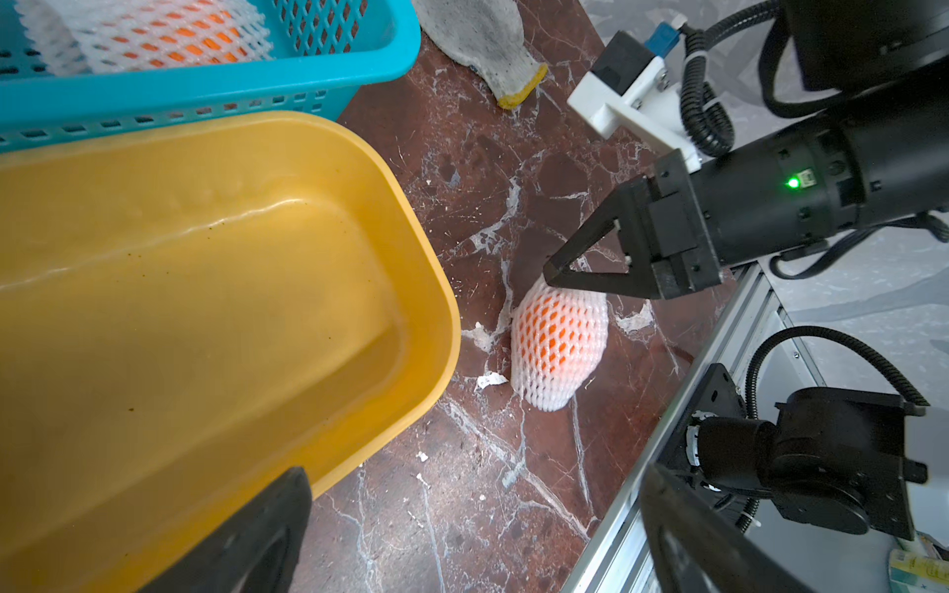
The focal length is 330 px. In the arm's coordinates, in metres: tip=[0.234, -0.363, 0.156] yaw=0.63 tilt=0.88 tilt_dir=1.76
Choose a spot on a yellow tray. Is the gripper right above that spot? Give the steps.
Yellow tray: at (229, 310)
Spot straight below the gripper: (371, 439)
Offset right in the image ≈ -0.089 m
Offset up in the image ≈ 0.070 m
Image right, in the arm's axes = (cos(yaw), sin(yaw)) = (cos(0.63), sin(0.63)) = (0.808, 0.589)
Image up, in the arm's axes = (-sin(yaw), cos(yaw)) = (-0.589, 0.808)
Move = offset right * image right + offset up * image up = -0.089 * (0.808, 0.589) + 0.070 * (-0.589, 0.808) = (-0.113, 0.004) m
Target = tip + move = (0.234, -0.363) + (-0.113, 0.004) = (0.121, -0.359) m
Distance to move = sqrt((-0.113)^2 + 0.004^2) = 0.113 m
Lined up (within 0.02 m)? 0.113 >= 0.02, so no
